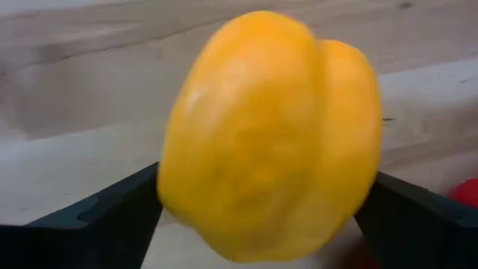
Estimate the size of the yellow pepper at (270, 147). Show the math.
Real size ≈ 8.2 cm
Endpoints: (221, 254), (321, 40)
Apparent size = √((321 − 221)² + (254 − 40)²) = 236 px
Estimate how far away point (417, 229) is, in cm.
6.7
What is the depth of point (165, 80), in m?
0.128
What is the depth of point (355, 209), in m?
0.083
